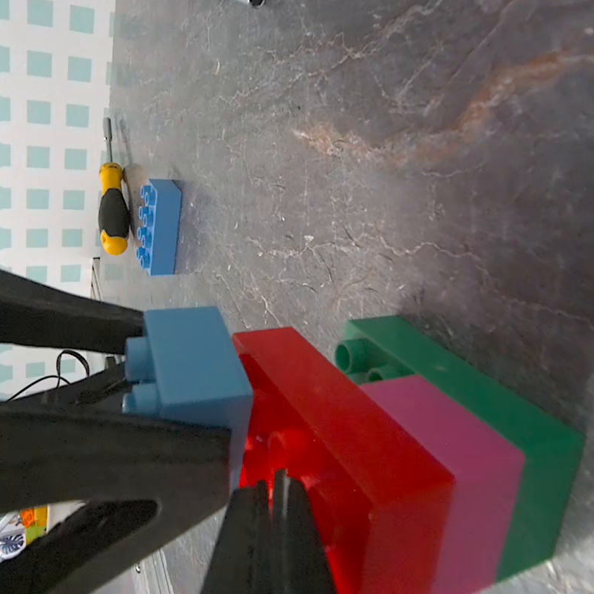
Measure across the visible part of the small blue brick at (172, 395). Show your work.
Actual size ≈ 2.5 cm
Endpoints: (130, 393), (251, 399)
Apparent size = √((251 − 130)² + (399 − 393)²) = 121 px
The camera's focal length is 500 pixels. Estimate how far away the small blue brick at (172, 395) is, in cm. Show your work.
Distance = focal length × actual size / apparent size = 500 × 2.5 / 121 = 10.3 cm
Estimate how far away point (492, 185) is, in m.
0.132
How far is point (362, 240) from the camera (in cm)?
18.2
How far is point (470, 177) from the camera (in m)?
0.139
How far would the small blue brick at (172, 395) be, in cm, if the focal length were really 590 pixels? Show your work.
Distance = focal length × actual size / apparent size = 590 × 2.5 / 121 = 12.2 cm
